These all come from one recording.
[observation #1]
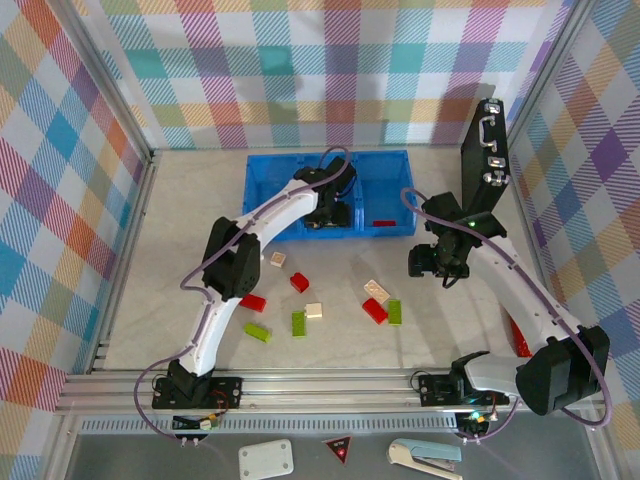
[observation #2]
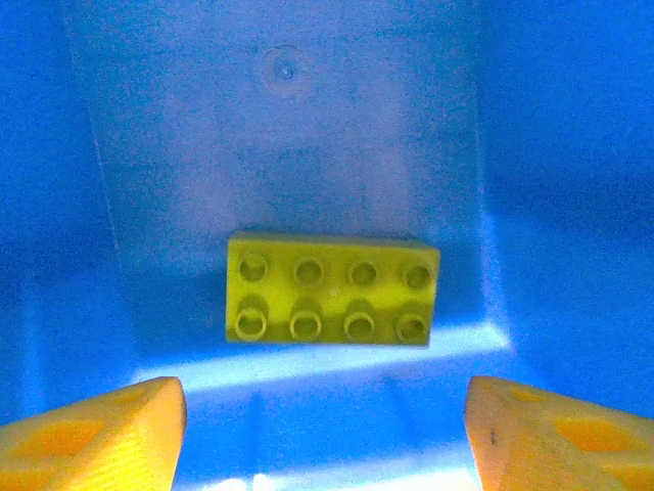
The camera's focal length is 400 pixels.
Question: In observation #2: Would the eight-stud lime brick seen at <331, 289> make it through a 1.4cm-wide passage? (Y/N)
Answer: N.

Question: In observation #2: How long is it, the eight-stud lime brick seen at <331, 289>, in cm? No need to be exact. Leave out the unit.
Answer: 6

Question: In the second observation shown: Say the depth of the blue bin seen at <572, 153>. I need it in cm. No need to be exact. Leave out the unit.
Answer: 10

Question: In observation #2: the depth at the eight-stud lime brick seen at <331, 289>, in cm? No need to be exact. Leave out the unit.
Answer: 12

